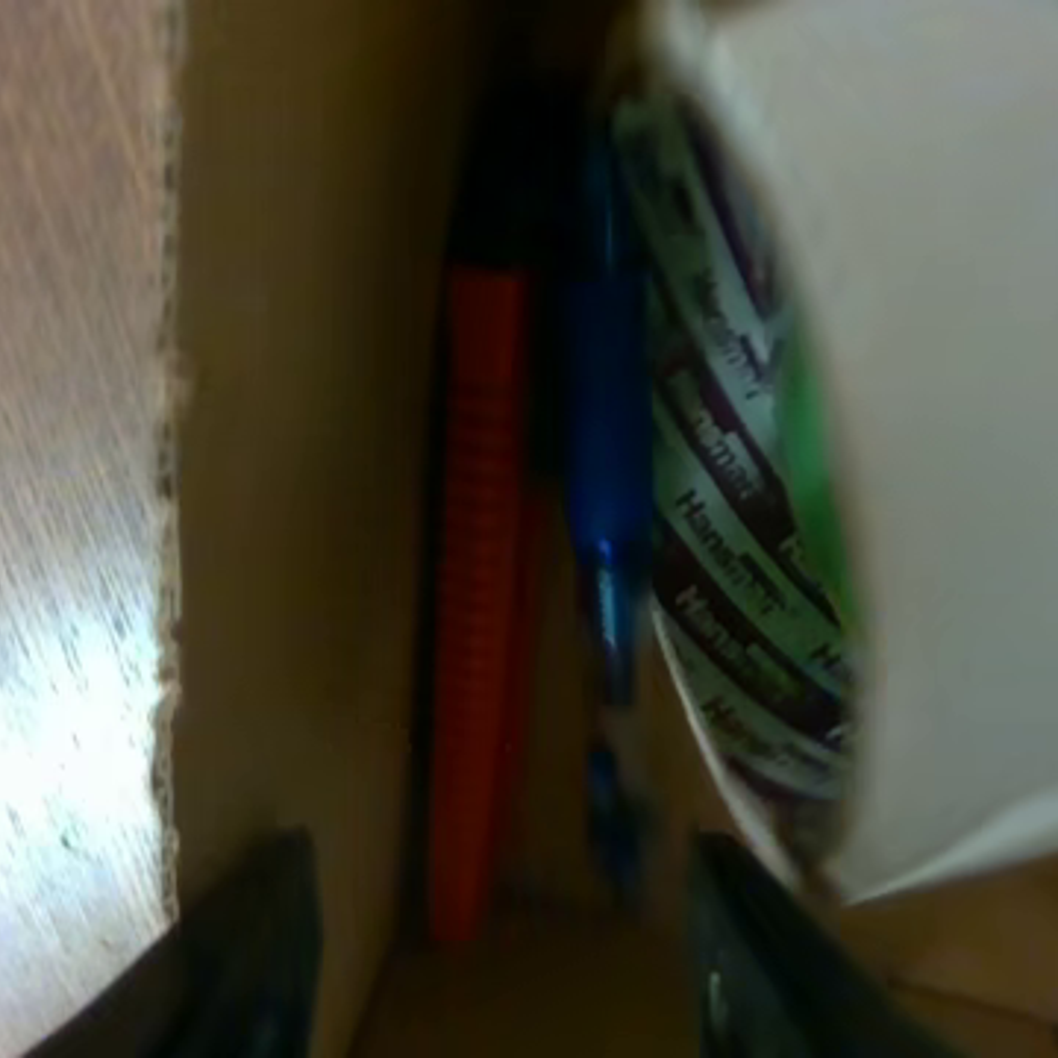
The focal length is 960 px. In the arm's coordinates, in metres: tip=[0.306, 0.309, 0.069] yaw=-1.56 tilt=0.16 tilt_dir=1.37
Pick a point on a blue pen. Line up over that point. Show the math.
Blue pen: pixel (606, 310)
Going straight down, the gripper lands at: (574, 566)
Offset right in the image: about 0.004 m
Offset up in the image: about 0.045 m
Image right, in the arm's axes = (cos(yaw), sin(yaw)) = (cos(-1.56), sin(-1.56)) = (0.011, -1.000)
Image up, in the arm's axes = (-sin(yaw), cos(yaw)) = (1.000, 0.011)
Move = offset right * image right + offset up * image up = 0.004 * (0.011, -1.000) + 0.045 * (1.000, 0.011) = (0.045, -0.004) m
Goal = tip + move = (0.306, 0.309) + (0.045, -0.004) = (0.351, 0.305) m
Distance to move = sqrt(0.045^2 + (-0.004)^2) = 0.045 m
Lined up before moving (within 0.02 m)? 0.045 >= 0.02, so no
